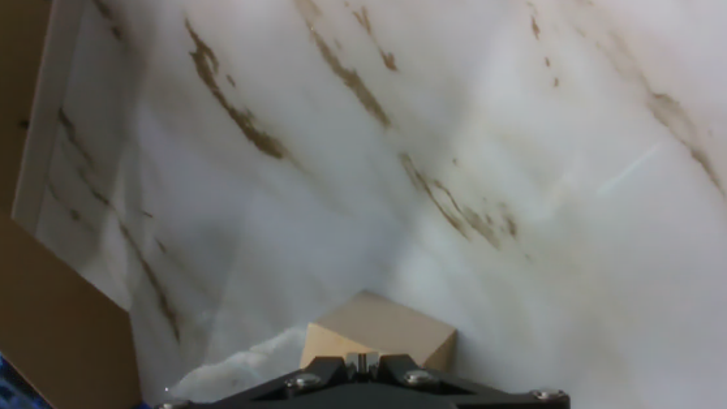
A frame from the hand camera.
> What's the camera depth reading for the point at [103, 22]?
About 41.0 cm.
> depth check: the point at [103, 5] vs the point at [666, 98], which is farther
The point at [103, 5] is the more distant one.
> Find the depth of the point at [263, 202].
It's about 36.4 cm away.
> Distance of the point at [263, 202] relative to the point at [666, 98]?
About 22.7 cm, straight-line.
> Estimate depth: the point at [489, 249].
Estimated at 29.9 cm.
